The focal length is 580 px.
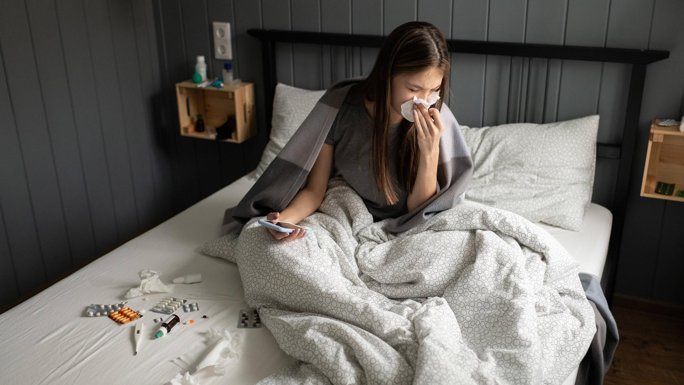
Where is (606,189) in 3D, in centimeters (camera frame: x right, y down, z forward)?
(101, -1, 220)

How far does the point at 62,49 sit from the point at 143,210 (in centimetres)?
87

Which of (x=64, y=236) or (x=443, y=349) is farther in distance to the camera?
(x=64, y=236)

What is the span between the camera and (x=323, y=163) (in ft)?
5.85

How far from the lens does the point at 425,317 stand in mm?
1255

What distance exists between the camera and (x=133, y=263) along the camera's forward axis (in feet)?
5.78

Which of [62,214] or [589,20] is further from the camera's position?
[62,214]

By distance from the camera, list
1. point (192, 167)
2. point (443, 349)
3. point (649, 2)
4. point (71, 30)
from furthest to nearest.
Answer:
point (192, 167) > point (71, 30) > point (649, 2) > point (443, 349)

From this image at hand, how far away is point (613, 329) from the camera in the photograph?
1.52 metres

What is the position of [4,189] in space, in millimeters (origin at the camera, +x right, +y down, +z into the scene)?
(-1261, -10, 2152)

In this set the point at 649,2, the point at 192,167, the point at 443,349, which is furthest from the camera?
the point at 192,167

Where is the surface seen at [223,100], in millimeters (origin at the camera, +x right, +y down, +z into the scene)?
(-559, -432, 2715)

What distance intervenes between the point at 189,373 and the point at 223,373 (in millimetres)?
73

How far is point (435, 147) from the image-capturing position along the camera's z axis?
5.25 ft

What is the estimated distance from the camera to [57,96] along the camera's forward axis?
2322 mm

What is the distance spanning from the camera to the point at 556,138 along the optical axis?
2049 millimetres

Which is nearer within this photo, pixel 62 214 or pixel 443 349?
pixel 443 349

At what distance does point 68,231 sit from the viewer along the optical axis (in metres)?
2.46

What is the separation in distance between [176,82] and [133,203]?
63 centimetres

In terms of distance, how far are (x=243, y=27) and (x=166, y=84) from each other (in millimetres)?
537

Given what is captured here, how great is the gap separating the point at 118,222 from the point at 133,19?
94 centimetres

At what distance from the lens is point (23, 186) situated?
2.23 metres

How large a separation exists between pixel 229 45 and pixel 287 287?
1.55 meters
